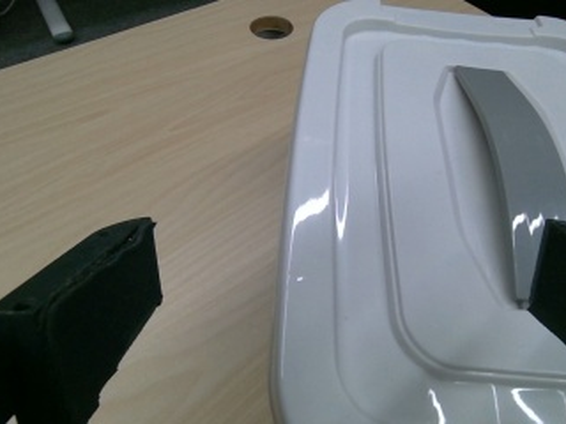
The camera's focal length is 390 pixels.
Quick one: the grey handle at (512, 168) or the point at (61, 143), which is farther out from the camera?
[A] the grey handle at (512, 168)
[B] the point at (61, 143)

B

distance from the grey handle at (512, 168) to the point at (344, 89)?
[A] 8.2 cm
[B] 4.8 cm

A

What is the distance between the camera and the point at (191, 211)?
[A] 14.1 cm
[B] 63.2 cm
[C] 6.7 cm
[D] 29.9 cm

D

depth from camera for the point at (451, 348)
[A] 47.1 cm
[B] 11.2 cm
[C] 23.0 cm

B

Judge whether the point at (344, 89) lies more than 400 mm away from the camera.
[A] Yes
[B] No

B

